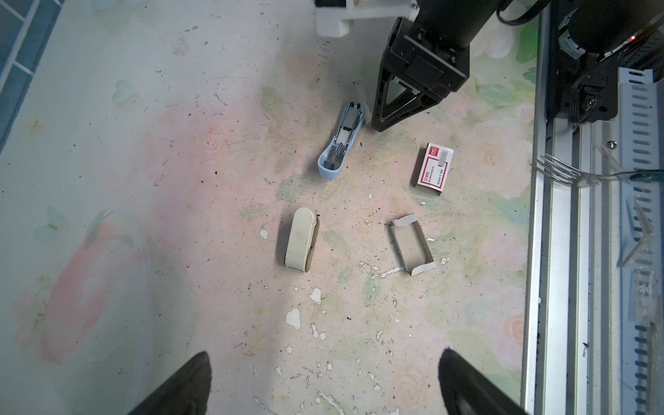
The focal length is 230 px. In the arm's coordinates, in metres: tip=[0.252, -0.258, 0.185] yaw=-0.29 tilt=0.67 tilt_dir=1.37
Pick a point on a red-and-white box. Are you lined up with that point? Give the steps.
Red-and-white box: pixel (434, 170)
Where the gripper would land if it went straight down: (332, 307)
Gap right in the image ≈ 0.123 m
Gap up in the image ≈ 0.143 m
Image right, in the arm's axes = (cos(yaw), sin(yaw)) = (cos(-0.29), sin(-0.29)) = (0.958, -0.286)
Image up, in the arm's axes = (-sin(yaw), cos(yaw)) = (0.286, 0.958)
Move = gap right × image right + gap up × image up = 0.123 × (0.958, -0.286) + 0.143 × (0.286, 0.958) = (0.159, 0.102) m
Goal = tip + move = (0.252, -0.258) + (0.159, 0.102) = (0.411, -0.156) m
Length of the move = √(0.159² + 0.102²) = 0.189 m
Lined up (within 0.02 m)? 0.189 ≥ 0.02, so no
